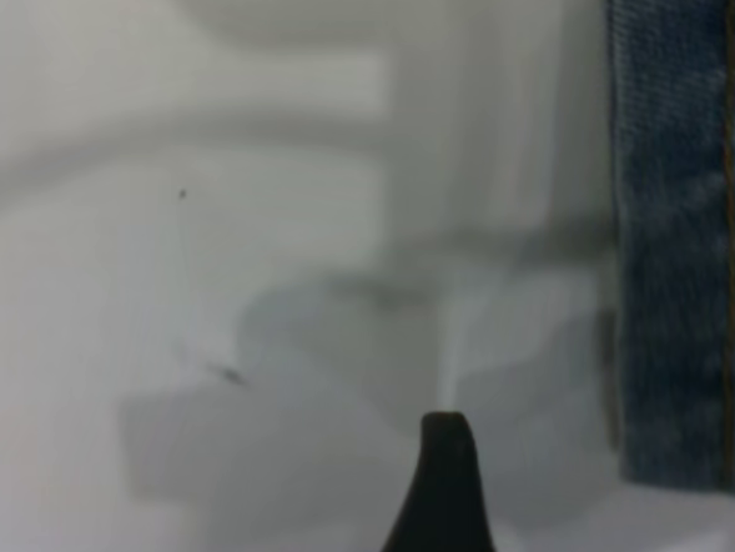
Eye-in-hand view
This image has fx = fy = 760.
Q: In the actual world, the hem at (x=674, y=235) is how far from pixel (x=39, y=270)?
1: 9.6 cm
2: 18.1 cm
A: 1: 9.6 cm
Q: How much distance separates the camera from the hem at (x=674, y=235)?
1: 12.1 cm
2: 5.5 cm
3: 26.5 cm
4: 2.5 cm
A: 1: 12.1 cm
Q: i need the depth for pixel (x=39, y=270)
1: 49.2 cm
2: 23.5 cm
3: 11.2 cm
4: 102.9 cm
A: 3: 11.2 cm
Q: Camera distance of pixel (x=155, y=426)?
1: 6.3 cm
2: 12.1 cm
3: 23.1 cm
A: 2: 12.1 cm
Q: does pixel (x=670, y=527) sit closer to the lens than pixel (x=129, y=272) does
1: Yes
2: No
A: 2: No
